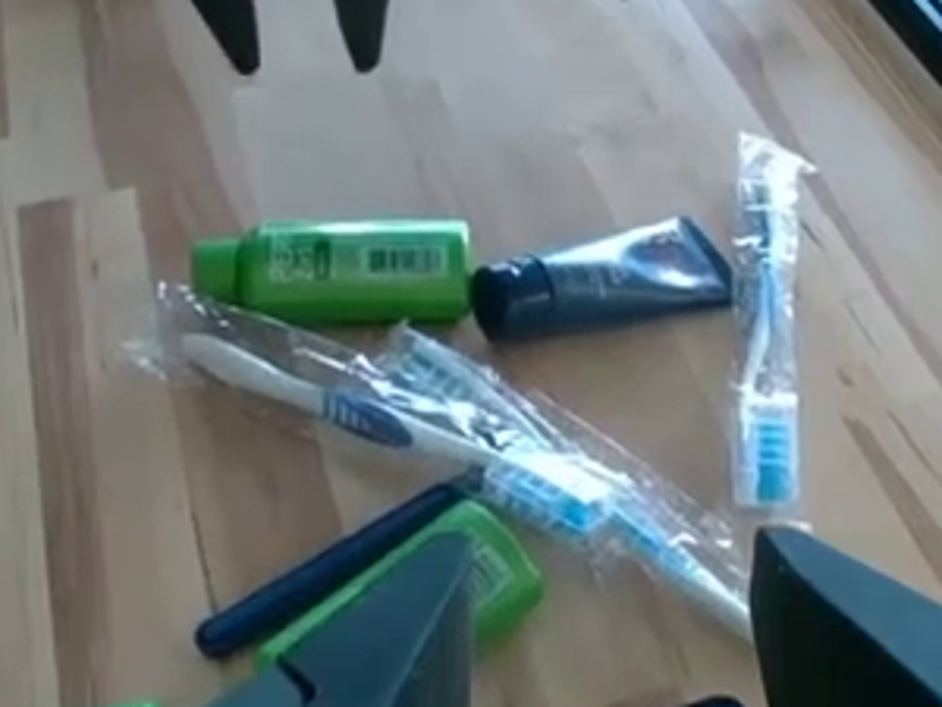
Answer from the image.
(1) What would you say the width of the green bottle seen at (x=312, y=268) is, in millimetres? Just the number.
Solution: 34
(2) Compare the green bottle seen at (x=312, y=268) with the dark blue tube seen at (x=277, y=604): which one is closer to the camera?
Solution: dark blue tube
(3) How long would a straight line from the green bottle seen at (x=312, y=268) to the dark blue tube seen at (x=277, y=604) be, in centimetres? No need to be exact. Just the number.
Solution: 12
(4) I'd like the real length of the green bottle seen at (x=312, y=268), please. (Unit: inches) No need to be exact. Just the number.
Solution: 4
